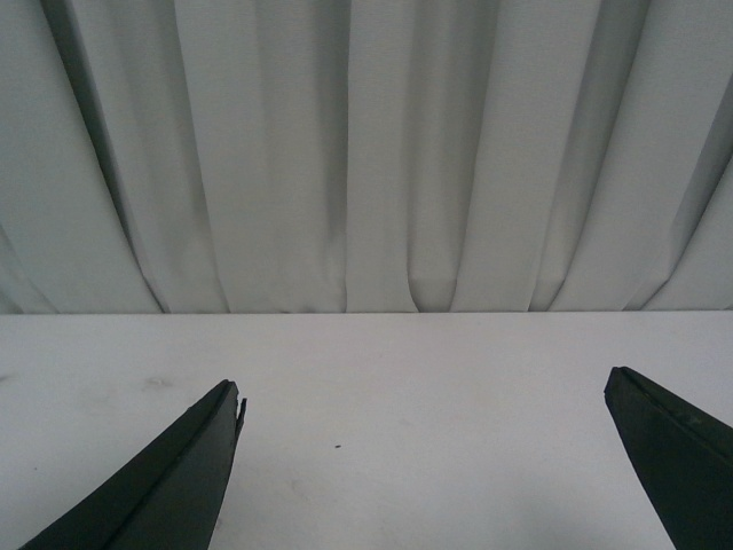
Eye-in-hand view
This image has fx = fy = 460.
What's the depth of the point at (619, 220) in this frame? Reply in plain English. The point at (619, 220) appears at a camera distance of 47.3 cm.
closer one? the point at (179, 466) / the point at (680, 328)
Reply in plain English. In the depth comparison of the point at (179, 466) and the point at (680, 328), the closer one is the point at (179, 466).
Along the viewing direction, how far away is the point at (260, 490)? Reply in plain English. Measured from the camera, the point at (260, 490) is 36.7 cm away.
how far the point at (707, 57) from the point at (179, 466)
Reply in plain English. The 3D distance between the point at (707, 57) and the point at (179, 466) comes to 48.1 cm.
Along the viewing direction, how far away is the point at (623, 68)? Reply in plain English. From the viewpoint of this photo, the point at (623, 68) is 40.2 cm away.
